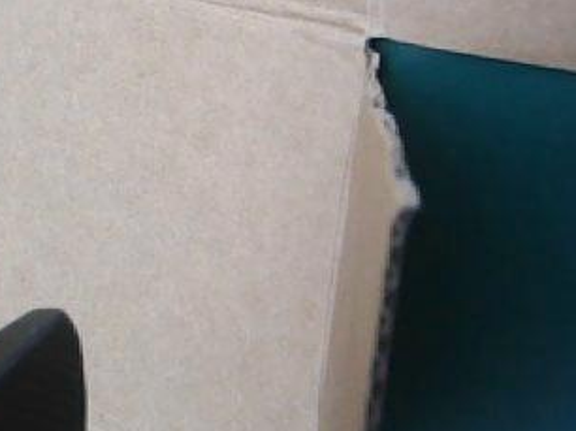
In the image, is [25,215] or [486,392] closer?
[486,392]

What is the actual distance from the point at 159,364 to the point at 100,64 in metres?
0.073

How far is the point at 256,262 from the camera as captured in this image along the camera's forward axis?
202mm

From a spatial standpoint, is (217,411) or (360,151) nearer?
(360,151)

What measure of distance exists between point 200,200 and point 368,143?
0.160ft

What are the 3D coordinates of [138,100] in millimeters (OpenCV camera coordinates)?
(-33, -26, 210)

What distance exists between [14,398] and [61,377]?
1.2 centimetres

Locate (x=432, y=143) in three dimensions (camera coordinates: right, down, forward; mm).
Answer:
(26, -13, 167)

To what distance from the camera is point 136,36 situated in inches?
8.04

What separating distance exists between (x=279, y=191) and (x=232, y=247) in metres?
0.020

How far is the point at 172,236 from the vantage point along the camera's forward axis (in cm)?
21.6

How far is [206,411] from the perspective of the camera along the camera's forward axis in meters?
0.227

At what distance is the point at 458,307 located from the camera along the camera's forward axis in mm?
176

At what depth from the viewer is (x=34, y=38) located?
225mm

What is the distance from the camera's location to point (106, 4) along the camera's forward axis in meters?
0.207

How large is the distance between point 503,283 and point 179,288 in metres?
0.082

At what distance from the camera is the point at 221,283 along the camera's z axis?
8.31 inches

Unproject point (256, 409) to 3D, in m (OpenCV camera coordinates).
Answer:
(-0.007, 0.043, 0.216)

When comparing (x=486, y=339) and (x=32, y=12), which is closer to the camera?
(x=486, y=339)

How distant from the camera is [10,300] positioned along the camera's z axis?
260mm
